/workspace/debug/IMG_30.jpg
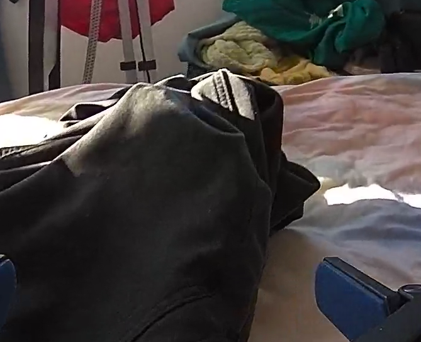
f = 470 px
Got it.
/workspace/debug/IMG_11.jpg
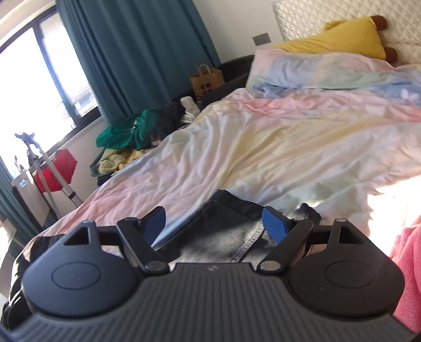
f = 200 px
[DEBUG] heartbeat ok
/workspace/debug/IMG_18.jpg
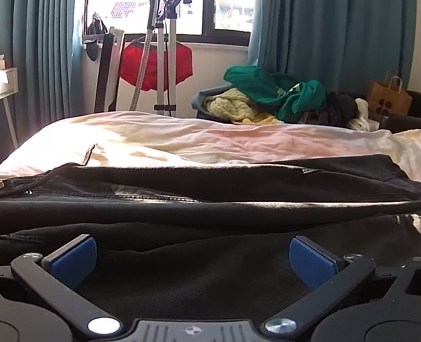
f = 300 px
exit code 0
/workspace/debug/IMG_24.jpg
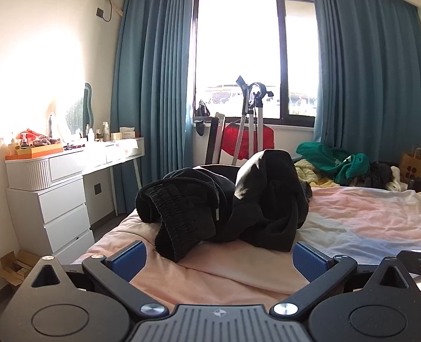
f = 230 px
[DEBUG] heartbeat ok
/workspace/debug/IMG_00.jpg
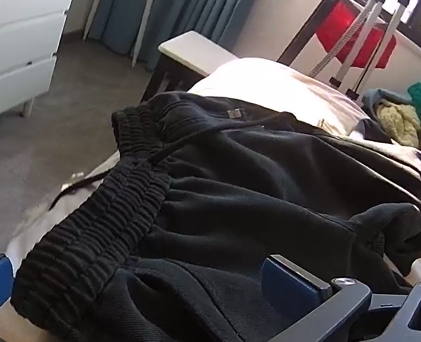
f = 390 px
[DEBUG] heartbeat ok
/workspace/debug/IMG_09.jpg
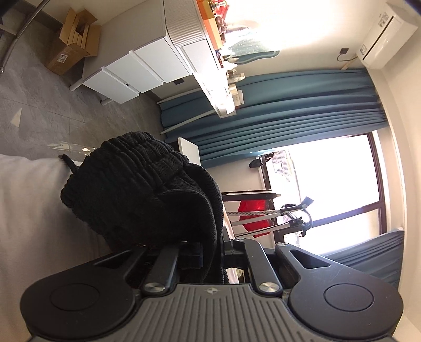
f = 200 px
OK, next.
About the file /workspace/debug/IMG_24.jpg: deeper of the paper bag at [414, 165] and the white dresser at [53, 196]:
the paper bag
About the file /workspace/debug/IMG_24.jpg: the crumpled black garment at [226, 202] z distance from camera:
0.49 m
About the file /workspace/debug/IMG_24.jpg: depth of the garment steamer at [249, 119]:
1.55 m
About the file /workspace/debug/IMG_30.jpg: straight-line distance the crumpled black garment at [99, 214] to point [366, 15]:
1.39 m
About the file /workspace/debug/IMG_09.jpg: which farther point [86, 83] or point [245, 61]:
point [245, 61]
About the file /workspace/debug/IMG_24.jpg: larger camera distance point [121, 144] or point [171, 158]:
point [171, 158]
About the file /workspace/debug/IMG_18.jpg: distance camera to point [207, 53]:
1.88 m
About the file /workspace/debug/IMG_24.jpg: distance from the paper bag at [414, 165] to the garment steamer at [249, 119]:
1.48 m
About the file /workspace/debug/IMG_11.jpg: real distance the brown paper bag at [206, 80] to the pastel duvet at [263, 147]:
1.35 m
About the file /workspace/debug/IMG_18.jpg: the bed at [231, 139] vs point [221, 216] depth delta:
0.38 m
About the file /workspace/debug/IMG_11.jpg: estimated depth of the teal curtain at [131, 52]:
1.48 m
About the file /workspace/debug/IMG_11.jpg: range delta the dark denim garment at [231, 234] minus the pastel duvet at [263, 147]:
-0.18 m
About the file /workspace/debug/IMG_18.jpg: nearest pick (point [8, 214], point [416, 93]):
point [8, 214]
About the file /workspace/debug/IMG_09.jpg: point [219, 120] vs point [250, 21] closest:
point [250, 21]
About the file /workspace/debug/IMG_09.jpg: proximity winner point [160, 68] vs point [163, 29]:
point [163, 29]
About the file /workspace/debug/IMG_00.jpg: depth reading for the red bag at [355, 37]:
1.51 m
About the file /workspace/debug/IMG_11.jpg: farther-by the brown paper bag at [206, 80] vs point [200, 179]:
1.13 m
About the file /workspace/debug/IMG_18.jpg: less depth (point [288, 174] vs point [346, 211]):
point [346, 211]
